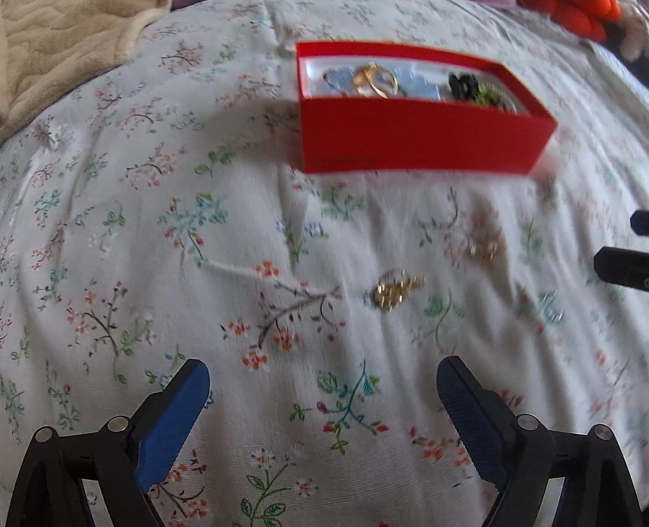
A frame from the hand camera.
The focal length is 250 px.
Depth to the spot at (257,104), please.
~21.2 centimeters
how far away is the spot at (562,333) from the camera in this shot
~13.5 centimeters
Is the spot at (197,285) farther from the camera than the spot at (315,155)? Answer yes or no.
no
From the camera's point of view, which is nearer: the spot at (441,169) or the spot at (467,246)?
the spot at (467,246)
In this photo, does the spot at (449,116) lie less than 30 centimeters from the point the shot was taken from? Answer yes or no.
yes
